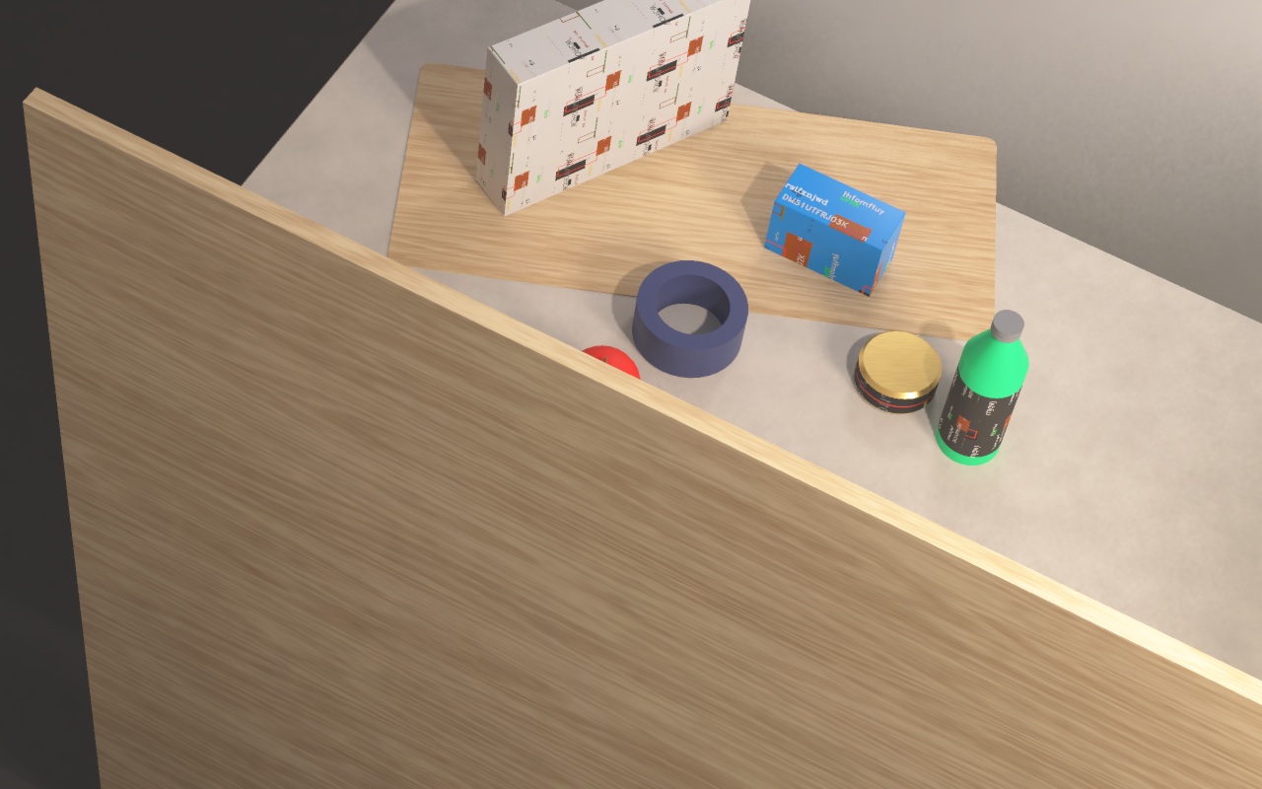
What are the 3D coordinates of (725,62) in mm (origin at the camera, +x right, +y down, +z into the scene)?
(99, -349, 2908)

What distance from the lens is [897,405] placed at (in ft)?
9.11

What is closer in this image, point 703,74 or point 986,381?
point 986,381

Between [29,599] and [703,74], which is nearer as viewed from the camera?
[703,74]

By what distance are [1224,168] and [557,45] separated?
0.89m

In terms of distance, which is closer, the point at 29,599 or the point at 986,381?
the point at 986,381

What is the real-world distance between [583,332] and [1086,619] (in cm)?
80.1

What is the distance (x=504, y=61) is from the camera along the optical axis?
2738 millimetres

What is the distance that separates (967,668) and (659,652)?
1.099ft

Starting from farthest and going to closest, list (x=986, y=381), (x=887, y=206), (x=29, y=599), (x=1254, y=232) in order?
(x=29, y=599)
(x=1254, y=232)
(x=887, y=206)
(x=986, y=381)

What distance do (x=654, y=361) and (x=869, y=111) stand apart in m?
0.77

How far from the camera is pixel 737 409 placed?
2775 mm

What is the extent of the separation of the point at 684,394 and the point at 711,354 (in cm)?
5.1

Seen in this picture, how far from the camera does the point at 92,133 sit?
2.35 meters

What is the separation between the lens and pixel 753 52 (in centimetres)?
345.4

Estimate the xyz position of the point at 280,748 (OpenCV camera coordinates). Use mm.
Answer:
(-385, 389, 3043)

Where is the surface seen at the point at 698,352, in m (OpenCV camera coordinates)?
(0.067, -0.042, 2.756)

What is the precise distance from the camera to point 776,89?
11.423 feet

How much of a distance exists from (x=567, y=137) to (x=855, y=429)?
422mm

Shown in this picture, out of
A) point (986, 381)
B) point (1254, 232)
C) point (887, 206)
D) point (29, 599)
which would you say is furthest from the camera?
point (29, 599)

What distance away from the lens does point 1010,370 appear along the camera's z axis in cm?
264.9

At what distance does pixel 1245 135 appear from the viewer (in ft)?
10.37

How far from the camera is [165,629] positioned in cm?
296.8
